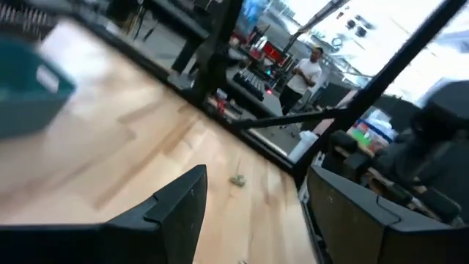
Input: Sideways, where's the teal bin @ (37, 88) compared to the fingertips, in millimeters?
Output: Approximately 243 mm left.
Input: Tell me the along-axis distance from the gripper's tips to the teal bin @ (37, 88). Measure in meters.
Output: Approx. 0.178 m.
